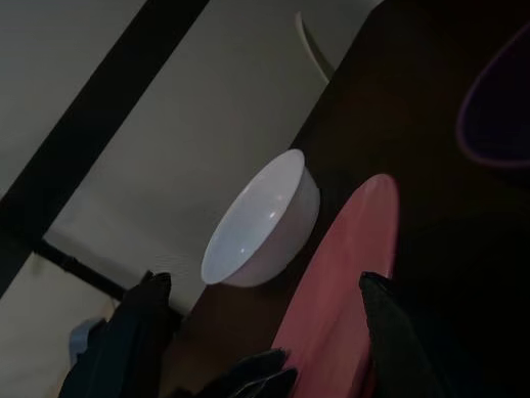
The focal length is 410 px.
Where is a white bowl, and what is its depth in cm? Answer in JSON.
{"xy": [276, 191], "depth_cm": 42.9}
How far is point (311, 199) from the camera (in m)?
0.332
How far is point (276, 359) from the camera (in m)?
0.245
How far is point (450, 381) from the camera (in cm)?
7.1
